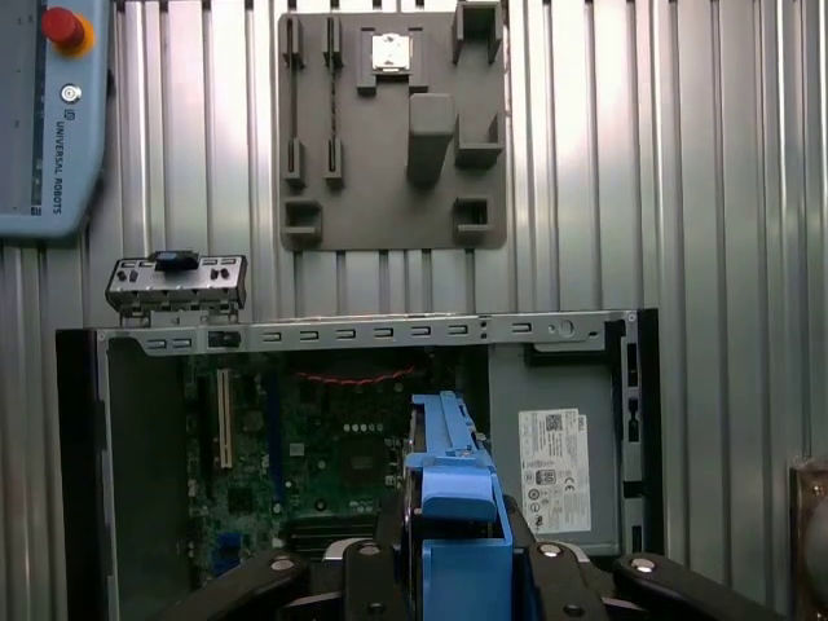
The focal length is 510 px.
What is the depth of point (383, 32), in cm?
45.9
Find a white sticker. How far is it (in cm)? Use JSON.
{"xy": [555, 453], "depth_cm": 31.8}
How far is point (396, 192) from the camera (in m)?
0.47
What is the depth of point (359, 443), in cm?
45.7
